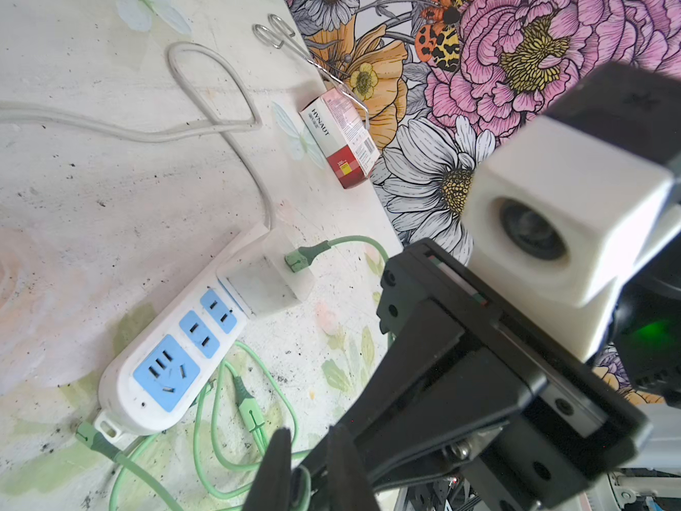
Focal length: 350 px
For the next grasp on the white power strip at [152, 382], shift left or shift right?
left

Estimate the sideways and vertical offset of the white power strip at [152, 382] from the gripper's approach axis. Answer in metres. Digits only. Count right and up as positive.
(-0.101, -0.076)

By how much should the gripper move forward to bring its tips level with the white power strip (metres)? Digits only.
0.096

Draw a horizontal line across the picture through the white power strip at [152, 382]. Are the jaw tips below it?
yes

